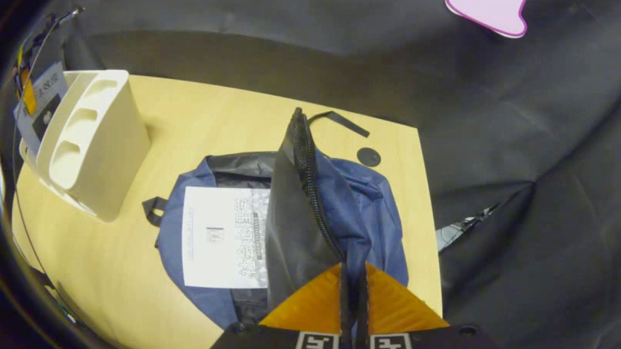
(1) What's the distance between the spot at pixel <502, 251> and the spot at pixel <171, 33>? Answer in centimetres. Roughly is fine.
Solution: The distance is about 123 centimetres.
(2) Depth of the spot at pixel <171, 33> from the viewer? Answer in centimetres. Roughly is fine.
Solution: The camera is 47 centimetres from the spot at pixel <171, 33>.
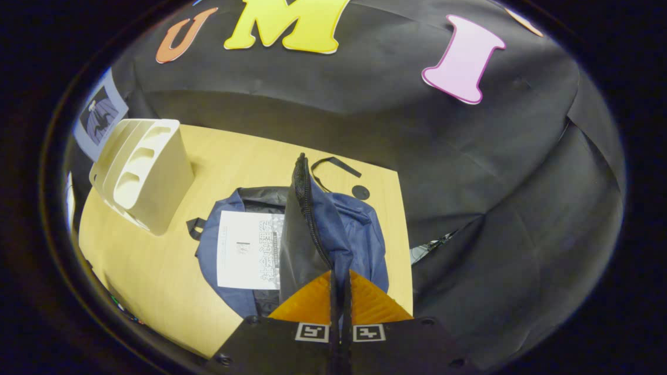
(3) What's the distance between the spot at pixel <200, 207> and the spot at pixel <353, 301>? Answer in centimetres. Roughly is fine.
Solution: The distance is about 45 centimetres.
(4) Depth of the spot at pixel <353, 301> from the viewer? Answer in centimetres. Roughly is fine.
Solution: The camera is 9 centimetres from the spot at pixel <353, 301>.
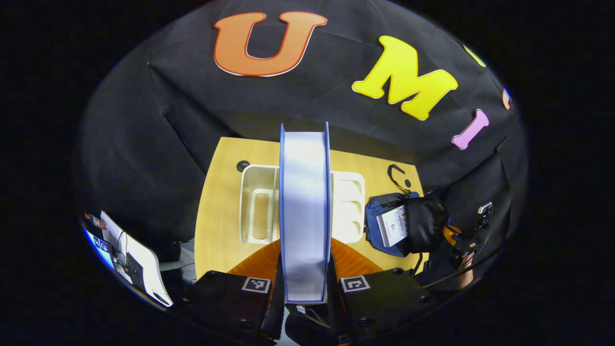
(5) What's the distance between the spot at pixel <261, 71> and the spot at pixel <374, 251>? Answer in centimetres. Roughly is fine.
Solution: The distance is about 84 centimetres.
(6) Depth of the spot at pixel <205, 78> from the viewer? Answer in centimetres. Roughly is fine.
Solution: The camera is 31 centimetres from the spot at pixel <205, 78>.
